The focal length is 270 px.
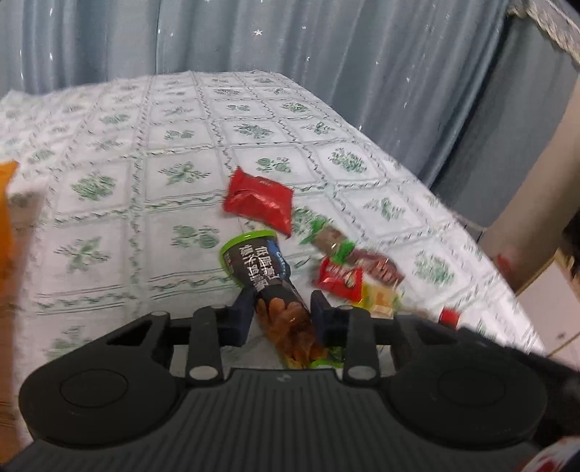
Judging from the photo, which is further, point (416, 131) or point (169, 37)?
point (416, 131)

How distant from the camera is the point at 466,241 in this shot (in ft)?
0.91

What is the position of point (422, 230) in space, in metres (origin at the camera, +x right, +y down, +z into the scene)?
(0.158, 0.001, 0.277)

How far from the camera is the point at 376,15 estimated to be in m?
0.60

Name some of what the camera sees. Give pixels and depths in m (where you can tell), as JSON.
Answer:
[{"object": "yellow candy", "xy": [379, 300], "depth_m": 0.190}, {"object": "dark red candy", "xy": [377, 267], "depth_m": 0.208}, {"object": "orange tray", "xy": [5, 203]}, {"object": "small red candy", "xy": [339, 280], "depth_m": 0.192}, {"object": "long green-edged dark snack packet", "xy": [265, 276], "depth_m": 0.165}, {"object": "large red packet", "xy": [259, 202], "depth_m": 0.223}]

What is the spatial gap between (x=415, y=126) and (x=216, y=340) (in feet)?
4.13

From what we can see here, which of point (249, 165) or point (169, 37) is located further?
point (169, 37)

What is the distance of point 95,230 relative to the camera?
0.635ft

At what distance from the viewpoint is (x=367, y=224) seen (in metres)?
0.27

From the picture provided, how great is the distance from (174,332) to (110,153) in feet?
0.91

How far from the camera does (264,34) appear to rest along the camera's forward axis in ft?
1.87

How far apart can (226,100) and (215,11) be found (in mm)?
360

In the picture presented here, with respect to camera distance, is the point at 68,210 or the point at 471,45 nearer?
the point at 68,210

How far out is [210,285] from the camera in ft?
0.61

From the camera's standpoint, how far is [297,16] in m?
0.58

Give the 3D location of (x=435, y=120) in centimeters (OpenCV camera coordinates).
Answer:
(68.8, -49.1, 100.8)

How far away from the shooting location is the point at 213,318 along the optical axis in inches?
3.59

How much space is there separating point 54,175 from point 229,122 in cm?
25.2
